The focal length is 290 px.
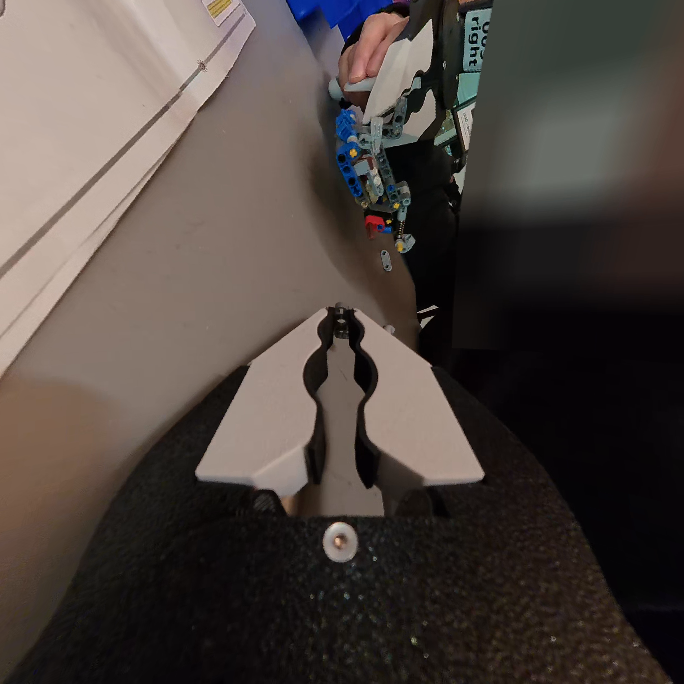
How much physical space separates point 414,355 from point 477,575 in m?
0.065

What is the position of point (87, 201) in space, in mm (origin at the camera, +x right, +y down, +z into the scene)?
(-67, -37, 77)

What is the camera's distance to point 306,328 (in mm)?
117

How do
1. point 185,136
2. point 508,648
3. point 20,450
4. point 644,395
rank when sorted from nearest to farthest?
point 508,648, point 20,450, point 185,136, point 644,395

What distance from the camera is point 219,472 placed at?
0.212ft

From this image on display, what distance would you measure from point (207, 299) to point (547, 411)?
0.991ft

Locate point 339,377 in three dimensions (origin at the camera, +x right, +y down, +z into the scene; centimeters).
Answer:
(-0.1, 2.3, 18.7)

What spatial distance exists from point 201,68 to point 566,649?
0.674ft

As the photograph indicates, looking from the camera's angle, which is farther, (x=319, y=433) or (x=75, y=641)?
(x=319, y=433)

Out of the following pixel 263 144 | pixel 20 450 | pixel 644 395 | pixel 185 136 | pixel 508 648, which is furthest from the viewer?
pixel 644 395

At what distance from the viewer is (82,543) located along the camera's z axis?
67 millimetres

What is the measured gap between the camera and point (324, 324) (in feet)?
0.406

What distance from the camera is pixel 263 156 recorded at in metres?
0.171

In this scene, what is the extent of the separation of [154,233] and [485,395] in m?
0.321

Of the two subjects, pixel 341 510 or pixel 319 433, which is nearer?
pixel 319 433

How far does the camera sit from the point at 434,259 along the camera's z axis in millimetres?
420

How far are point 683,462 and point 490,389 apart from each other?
0.140m

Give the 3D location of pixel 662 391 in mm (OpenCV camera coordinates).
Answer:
(251, 39, 226)

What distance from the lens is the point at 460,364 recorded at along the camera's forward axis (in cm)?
34.7

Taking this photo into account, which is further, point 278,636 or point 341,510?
point 341,510

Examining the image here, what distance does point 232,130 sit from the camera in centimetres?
15.2

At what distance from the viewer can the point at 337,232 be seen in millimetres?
239

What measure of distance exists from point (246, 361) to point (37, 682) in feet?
0.302
